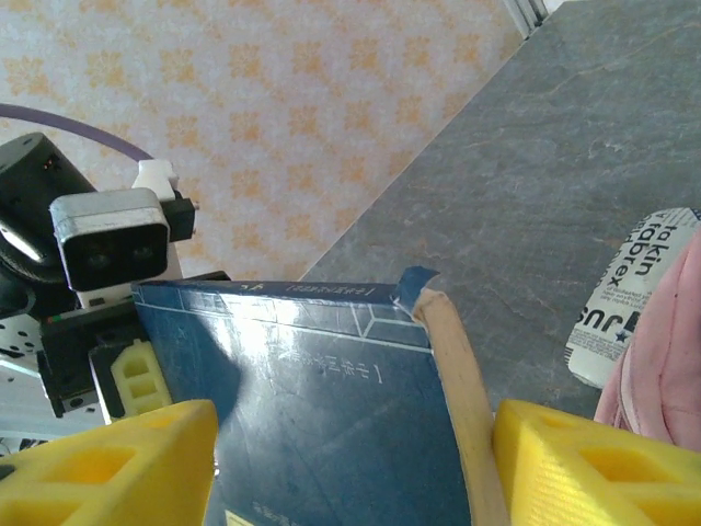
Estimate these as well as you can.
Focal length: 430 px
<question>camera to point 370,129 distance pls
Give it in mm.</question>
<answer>About 741 mm.</answer>
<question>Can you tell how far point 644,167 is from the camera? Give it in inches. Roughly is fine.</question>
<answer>Point 644,167 sits about 16 in away.</answer>
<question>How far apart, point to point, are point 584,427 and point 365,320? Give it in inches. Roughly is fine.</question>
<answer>Best guess: 2 in.</answer>
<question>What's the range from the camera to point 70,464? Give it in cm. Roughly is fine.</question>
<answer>Approximately 7 cm.</answer>
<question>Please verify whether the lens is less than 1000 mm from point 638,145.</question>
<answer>yes</answer>
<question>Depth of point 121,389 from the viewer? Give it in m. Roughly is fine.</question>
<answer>Close to 0.19 m.</answer>
